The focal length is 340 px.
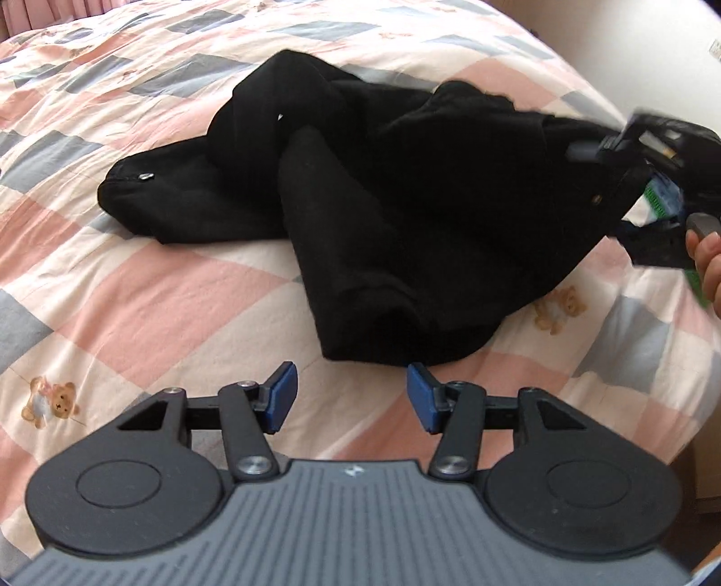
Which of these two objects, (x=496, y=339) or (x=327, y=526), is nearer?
(x=327, y=526)

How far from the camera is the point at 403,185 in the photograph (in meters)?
0.279

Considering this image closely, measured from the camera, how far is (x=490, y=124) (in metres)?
0.210

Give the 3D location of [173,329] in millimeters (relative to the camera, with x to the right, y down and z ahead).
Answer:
(-140, 34, 232)

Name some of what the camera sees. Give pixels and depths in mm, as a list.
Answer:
- black garment (388, 189): 288 mm
- checked bedspread (149, 289): 247 mm

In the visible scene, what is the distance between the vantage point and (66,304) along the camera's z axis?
9.08 inches

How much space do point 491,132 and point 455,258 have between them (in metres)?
0.112

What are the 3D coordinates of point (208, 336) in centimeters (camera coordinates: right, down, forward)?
(-10.9, 3.7, 23.2)

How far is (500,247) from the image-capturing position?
281 mm

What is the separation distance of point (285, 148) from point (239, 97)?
0.241ft

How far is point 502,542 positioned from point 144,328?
274 mm

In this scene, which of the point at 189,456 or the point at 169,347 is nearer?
the point at 189,456

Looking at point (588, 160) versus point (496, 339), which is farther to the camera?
point (496, 339)

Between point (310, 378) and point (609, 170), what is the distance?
27.5cm

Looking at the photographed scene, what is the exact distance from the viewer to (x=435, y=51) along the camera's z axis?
454 millimetres

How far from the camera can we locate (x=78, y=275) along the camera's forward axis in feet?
0.814

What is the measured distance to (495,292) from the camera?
0.890 feet

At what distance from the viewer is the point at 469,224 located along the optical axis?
0.277 meters
